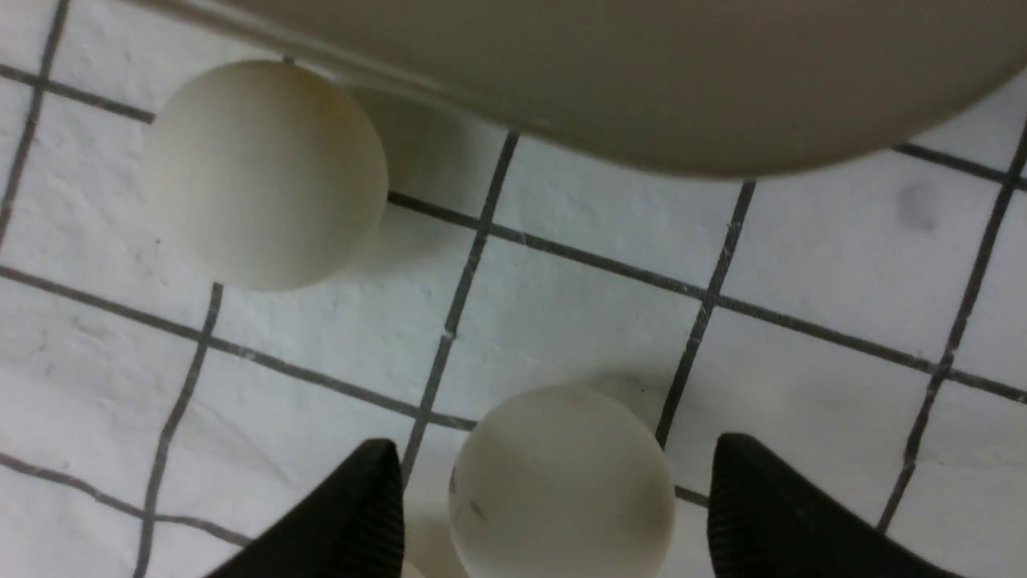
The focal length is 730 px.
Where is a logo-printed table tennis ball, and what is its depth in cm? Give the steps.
Pixel: (265, 177)
Opposite edges: (185, 249), (348, 95)
Size in pixels = sqrt((348 - 185)**2 + (249 - 95)**2) = 224 px
True size ~ 3.7 cm
Distance = focal length * true size / size in pixels = 730 * 3.7 / 224 = 12.1 cm
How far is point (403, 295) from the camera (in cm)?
14.7
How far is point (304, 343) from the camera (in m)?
0.149
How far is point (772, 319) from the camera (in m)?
0.145
